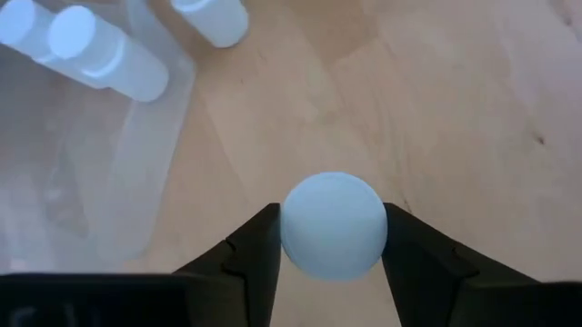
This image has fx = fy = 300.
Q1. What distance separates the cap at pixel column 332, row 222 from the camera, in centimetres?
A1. 9.3 cm.

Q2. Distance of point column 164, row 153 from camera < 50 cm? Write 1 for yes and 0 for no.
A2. 1

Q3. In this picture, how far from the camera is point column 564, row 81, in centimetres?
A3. 17.5 cm.

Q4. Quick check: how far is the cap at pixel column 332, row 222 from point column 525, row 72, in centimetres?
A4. 17.6 cm.

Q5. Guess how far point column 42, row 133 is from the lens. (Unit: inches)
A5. 10.9 in.

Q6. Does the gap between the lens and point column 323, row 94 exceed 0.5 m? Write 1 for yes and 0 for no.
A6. 0

